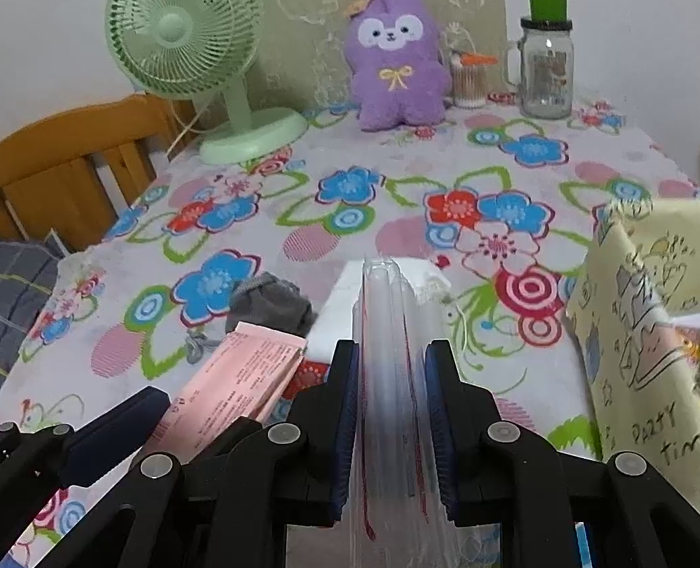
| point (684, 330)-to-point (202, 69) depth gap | 10 inches |
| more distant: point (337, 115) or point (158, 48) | point (337, 115) |
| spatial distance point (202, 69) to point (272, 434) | 19 inches |
